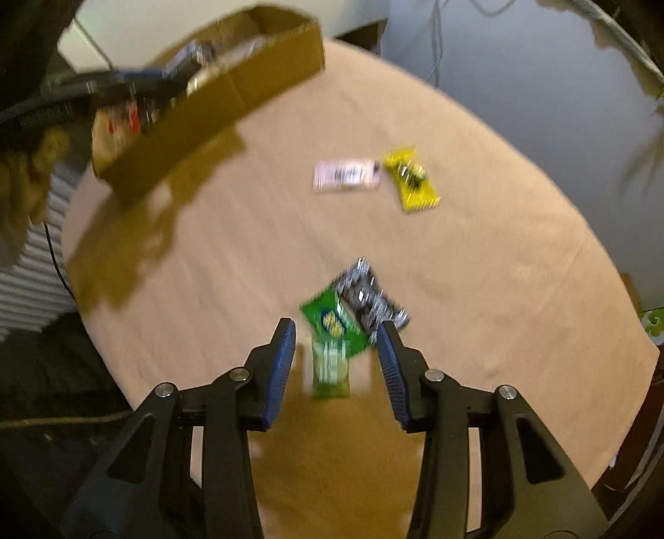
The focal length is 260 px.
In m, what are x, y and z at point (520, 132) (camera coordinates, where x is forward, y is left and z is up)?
(0.454, -0.467, 0.328)

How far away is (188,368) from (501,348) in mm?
250

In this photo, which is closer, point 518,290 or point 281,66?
point 518,290

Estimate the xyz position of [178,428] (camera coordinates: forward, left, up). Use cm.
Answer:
(5.6, 4.9, -5.2)

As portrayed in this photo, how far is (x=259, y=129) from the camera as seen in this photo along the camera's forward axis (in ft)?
0.711

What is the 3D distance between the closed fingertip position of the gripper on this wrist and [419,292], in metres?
0.074

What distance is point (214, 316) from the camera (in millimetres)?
182

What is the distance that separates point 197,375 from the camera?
0.174 metres

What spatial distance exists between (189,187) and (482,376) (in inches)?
11.80

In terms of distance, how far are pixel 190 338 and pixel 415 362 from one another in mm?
178

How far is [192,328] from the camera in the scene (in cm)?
18.2

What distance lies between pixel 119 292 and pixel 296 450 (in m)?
0.231

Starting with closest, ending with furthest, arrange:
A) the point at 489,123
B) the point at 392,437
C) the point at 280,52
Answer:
the point at 392,437 → the point at 280,52 → the point at 489,123

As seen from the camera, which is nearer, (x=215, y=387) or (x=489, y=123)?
(x=215, y=387)

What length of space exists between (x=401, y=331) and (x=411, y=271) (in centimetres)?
4.3

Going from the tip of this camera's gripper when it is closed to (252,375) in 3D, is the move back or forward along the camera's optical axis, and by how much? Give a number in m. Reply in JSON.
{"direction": "back", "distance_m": 0.053}

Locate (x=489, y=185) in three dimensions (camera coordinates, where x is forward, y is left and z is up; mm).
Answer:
(184, -133, 66)

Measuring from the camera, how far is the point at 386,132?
0.203m

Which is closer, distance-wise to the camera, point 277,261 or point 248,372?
point 248,372

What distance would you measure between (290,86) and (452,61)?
522mm

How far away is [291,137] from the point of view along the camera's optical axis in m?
0.210

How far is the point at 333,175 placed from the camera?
0.197 m

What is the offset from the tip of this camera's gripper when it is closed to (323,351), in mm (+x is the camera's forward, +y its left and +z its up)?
(38, 9, -24)

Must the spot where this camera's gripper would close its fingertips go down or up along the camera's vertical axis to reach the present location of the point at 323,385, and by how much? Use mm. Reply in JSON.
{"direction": "down", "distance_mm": 49}

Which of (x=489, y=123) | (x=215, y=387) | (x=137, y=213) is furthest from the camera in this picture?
(x=489, y=123)

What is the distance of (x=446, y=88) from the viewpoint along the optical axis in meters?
0.539

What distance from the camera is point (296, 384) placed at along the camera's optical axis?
0.546 feet
